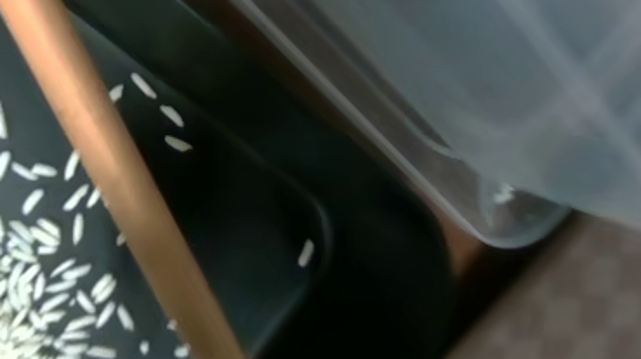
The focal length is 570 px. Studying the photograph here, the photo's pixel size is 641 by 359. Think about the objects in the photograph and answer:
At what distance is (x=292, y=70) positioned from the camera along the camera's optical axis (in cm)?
13.7

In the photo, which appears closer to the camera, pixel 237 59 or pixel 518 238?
pixel 237 59

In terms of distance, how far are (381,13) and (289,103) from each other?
0.106 feet

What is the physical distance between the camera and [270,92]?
13.2 cm

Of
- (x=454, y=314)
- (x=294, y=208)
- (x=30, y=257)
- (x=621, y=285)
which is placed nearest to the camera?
(x=30, y=257)

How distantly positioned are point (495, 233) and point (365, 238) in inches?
1.73

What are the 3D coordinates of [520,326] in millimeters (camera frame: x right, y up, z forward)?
(59, -44, 171)

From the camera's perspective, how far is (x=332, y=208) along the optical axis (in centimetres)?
14.2

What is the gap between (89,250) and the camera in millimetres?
123

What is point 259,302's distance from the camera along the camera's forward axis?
0.140 metres

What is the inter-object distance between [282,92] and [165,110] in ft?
0.089

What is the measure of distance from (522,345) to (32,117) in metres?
0.149

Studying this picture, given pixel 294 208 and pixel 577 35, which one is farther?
pixel 577 35

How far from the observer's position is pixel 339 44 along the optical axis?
140mm

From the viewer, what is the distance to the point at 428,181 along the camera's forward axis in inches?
6.08

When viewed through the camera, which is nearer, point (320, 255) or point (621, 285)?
point (320, 255)

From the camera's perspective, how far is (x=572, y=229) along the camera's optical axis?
0.172 metres

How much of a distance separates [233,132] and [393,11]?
0.049 m

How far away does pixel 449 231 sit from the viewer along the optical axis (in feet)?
0.524

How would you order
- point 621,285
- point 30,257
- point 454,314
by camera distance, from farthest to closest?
point 621,285
point 454,314
point 30,257

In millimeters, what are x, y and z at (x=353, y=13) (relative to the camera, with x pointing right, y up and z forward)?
(7, 40, 139)

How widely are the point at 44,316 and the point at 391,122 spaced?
0.096 m

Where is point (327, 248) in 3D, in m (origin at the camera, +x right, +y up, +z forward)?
(0.001, -0.018, 0.144)
